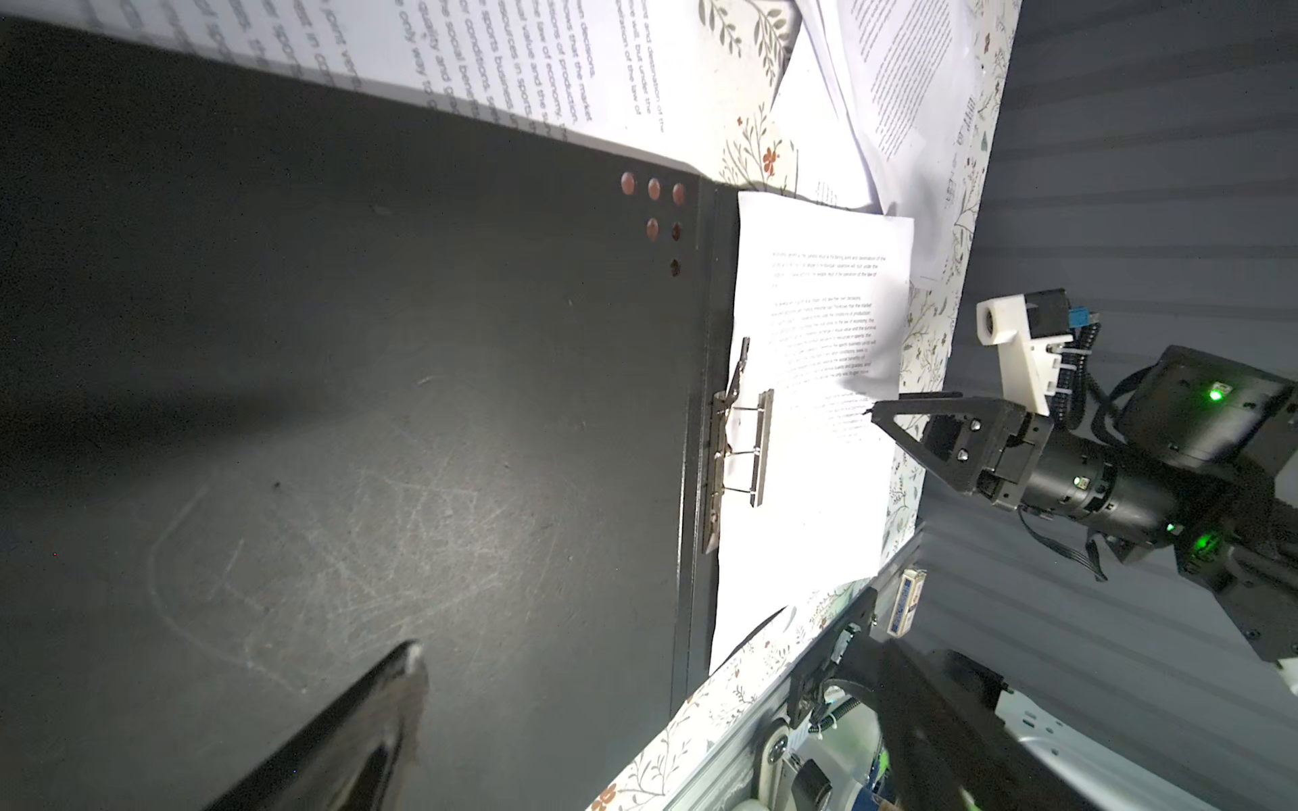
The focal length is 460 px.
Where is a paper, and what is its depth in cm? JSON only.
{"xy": [822, 291], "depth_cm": 32.3}
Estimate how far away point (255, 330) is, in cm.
11.6
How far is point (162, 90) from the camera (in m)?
0.098
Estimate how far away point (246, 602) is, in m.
0.127
